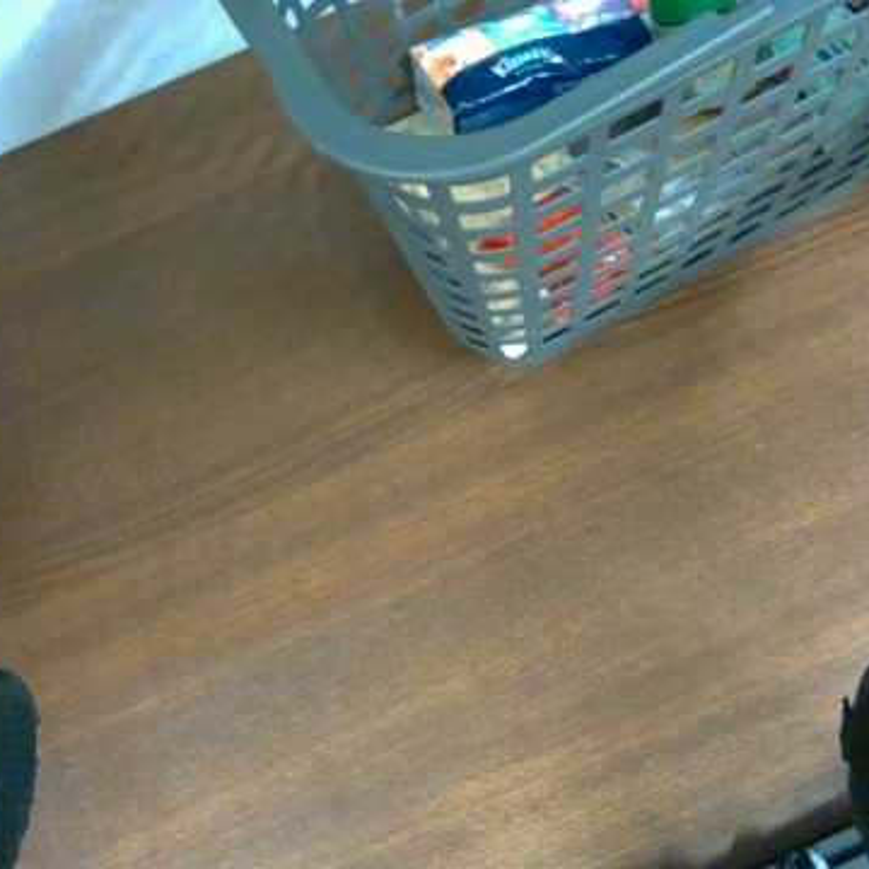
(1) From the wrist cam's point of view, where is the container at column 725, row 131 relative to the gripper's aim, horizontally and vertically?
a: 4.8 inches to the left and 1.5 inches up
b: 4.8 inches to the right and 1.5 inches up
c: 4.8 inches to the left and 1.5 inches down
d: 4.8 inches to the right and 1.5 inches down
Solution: b
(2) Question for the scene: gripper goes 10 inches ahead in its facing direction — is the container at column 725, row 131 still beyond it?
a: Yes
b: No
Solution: a
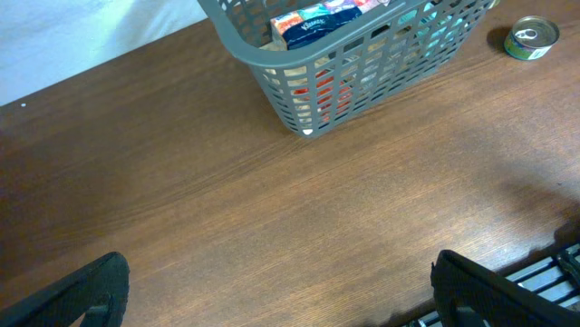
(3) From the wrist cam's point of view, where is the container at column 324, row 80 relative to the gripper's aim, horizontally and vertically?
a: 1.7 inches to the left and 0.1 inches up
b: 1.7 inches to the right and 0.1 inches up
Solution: b
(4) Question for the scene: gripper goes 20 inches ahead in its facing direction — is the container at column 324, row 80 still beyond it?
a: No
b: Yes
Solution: a
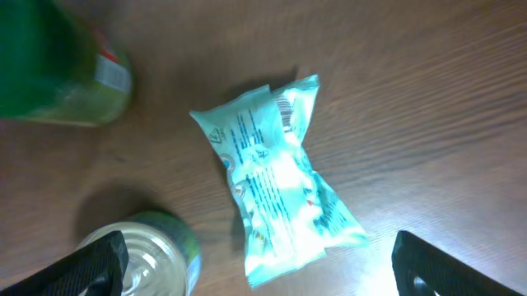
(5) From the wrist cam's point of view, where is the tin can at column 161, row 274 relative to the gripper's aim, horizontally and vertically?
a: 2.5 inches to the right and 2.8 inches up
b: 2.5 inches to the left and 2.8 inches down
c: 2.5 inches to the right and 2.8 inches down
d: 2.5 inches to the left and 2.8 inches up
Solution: b
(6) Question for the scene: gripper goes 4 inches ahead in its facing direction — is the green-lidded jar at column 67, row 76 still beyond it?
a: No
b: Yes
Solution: a
